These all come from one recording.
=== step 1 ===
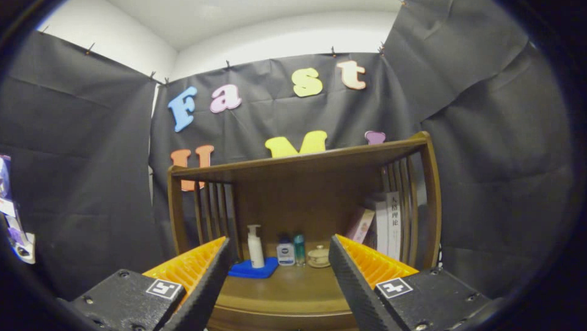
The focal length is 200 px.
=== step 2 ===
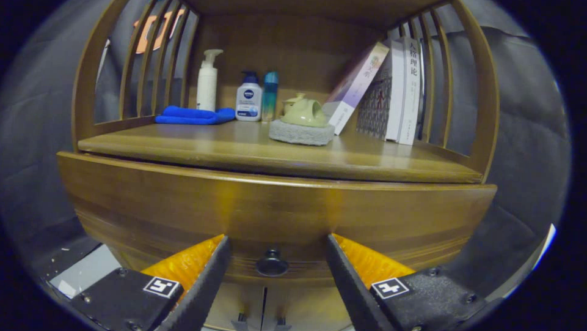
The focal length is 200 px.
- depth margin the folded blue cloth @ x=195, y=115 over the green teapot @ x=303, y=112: 4.2 inches
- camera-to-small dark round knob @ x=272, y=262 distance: 5.3 inches
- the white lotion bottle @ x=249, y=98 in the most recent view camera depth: 16.9 inches
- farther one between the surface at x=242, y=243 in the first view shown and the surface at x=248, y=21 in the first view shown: the surface at x=248, y=21 in the first view shown
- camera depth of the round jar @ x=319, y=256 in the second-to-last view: 22.3 inches
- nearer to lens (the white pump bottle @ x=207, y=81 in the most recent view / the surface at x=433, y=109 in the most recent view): the surface at x=433, y=109 in the most recent view
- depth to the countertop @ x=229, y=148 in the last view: 6.4 inches
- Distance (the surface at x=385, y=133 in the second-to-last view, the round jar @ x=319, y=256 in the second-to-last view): 34.4 inches
